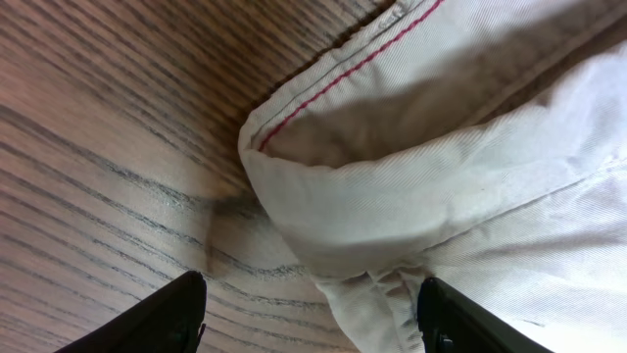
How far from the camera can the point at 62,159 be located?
0.087 meters

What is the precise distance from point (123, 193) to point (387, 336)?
0.099m

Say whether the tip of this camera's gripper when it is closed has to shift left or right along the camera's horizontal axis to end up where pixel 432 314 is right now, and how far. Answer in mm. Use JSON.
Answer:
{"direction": "right", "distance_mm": 33}

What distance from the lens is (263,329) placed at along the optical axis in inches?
4.49

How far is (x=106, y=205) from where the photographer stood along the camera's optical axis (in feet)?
0.305

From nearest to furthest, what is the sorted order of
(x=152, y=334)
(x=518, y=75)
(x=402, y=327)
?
(x=152, y=334) < (x=518, y=75) < (x=402, y=327)

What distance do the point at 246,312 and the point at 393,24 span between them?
3.98 inches

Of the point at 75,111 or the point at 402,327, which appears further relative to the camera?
the point at 402,327

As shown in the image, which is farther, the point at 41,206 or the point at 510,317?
the point at 510,317

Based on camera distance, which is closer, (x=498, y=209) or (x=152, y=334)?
(x=152, y=334)

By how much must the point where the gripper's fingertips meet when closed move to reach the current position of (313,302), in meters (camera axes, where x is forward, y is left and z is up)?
(0.016, 0.000, -0.010)

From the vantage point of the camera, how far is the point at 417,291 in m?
0.105

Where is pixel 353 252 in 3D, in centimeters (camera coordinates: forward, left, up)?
(10.0, -1.2, -2.3)

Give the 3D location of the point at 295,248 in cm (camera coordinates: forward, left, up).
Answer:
(9.9, 0.6, -2.2)

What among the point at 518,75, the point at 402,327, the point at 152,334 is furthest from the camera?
the point at 402,327

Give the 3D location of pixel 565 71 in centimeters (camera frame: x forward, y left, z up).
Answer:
(8.7, -6.9, 2.9)

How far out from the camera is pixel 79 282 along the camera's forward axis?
10.2cm

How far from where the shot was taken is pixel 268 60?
8.2 centimetres

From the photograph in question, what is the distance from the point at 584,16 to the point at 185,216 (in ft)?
0.406

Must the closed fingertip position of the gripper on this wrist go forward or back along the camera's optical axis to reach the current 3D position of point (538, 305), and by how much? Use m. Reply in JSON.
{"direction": "forward", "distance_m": 0.022}

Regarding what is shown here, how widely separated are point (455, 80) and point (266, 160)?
0.185ft

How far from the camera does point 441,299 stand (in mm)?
79

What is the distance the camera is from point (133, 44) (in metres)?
0.078

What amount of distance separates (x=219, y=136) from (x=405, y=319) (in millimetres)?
85

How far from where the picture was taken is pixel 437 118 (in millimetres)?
90

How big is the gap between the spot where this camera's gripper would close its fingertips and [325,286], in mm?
13

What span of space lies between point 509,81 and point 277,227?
3.07 inches
